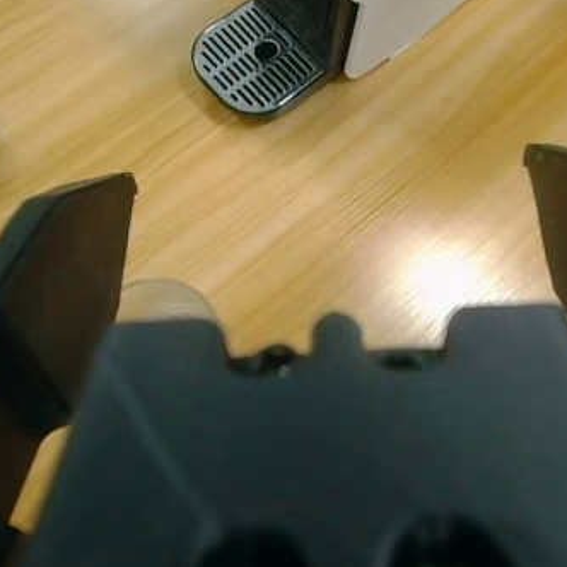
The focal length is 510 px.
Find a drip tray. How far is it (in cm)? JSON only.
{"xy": [250, 60], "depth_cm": 37.8}
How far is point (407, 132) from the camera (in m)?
0.404
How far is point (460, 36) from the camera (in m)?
0.437
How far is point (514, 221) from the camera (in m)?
0.391
